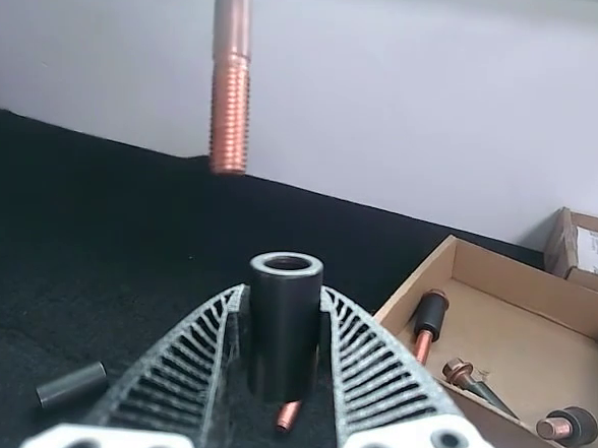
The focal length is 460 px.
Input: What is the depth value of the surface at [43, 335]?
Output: 30.9 cm.
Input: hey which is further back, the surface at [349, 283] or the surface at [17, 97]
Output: The surface at [17, 97].
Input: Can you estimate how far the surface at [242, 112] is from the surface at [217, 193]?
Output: 39.6 cm.
